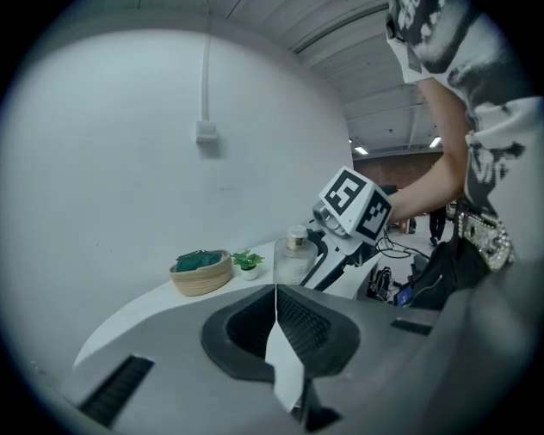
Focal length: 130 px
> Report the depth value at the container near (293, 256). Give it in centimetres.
17.6 cm.
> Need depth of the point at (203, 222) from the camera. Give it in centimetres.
53.7 cm.
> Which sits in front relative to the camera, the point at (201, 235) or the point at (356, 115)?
The point at (201, 235).
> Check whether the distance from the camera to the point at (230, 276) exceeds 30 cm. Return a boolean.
True
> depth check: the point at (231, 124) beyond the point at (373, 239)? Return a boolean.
True
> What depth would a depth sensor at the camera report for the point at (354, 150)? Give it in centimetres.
412.4 cm.
